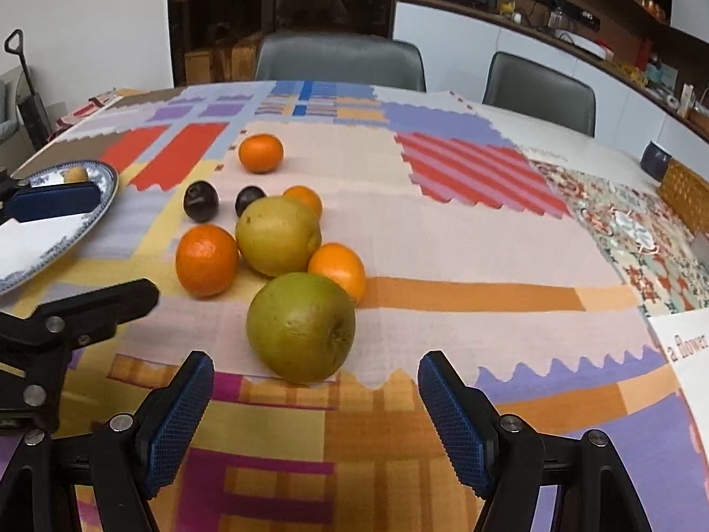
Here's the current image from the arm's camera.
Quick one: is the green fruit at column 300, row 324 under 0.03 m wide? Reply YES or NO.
NO

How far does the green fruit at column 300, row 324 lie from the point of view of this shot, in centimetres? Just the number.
12.7

